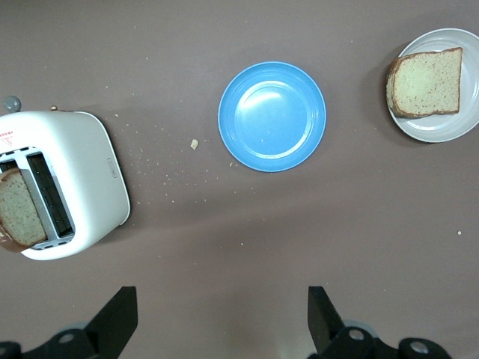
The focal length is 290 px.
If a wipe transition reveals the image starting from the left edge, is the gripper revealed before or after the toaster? after
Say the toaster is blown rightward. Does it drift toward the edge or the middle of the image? the middle
